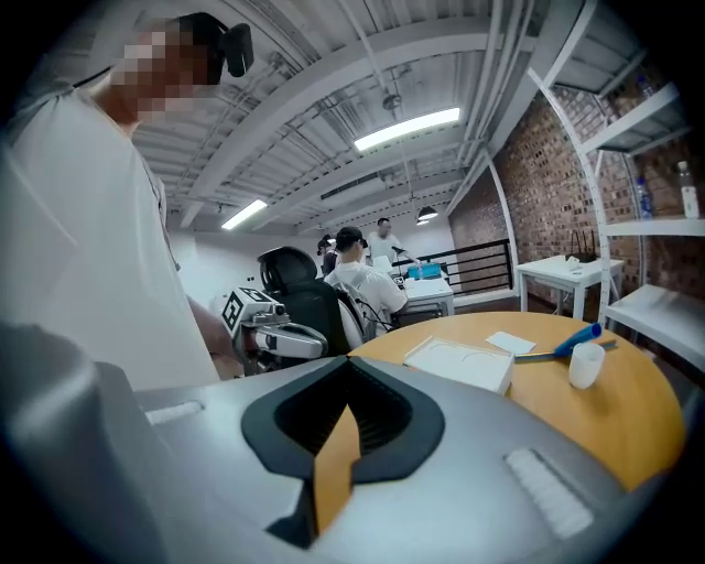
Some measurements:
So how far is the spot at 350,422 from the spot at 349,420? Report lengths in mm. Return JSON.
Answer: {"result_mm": 8}
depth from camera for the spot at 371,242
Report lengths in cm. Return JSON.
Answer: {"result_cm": 247.0}
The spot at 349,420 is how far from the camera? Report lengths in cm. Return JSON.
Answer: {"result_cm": 32.1}
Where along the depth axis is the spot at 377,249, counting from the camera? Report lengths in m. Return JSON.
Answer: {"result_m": 2.450}
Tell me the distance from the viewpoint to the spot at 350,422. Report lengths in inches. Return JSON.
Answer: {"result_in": 12.3}
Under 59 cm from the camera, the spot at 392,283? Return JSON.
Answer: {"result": false}
